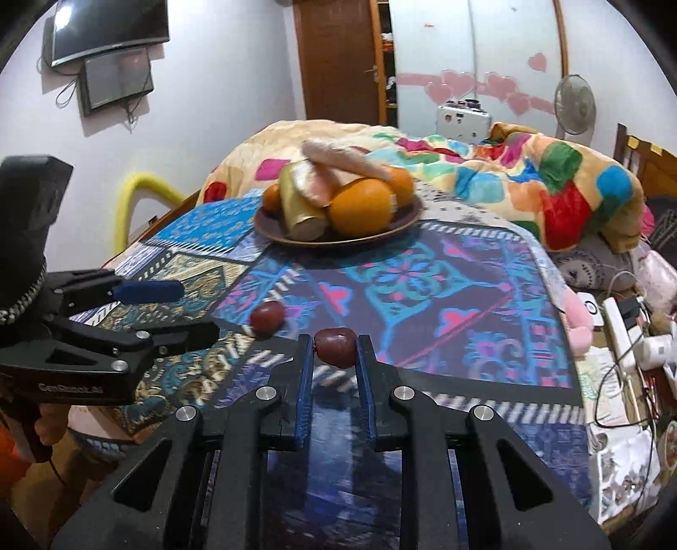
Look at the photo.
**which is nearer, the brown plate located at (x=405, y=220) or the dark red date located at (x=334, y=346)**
I'd say the dark red date.

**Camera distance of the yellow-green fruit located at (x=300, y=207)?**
It's about 22.5cm away.

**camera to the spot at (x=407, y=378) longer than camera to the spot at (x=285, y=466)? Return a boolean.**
true

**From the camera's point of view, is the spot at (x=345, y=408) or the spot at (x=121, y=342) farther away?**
The more distant is the spot at (x=345, y=408).

